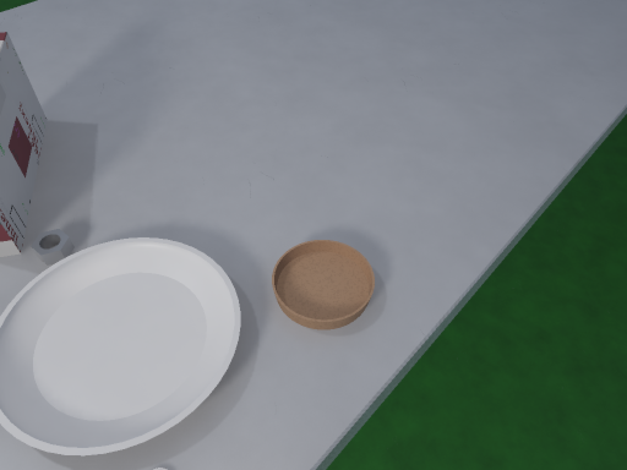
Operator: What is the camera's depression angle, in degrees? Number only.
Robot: 48
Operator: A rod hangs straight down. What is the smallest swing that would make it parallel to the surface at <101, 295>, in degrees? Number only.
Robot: 90
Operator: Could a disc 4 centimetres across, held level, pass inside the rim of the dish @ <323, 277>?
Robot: yes
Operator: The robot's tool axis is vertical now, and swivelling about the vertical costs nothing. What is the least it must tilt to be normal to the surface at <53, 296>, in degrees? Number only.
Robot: 24
